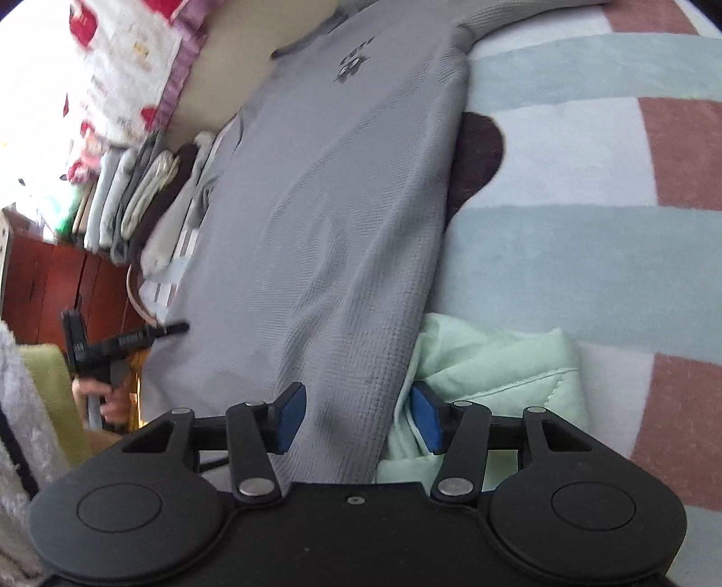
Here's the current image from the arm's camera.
point (432, 178) distance to camera	6.6 inches
the crumpled mint-green garment located at (488, 375)–point (325, 182) distance	7.9 inches
relative depth point (134, 228) wrt point (570, 247)	21.1 inches
closer to camera (the crumpled mint-green garment located at (488, 375) vs point (187, 178))	the crumpled mint-green garment located at (488, 375)
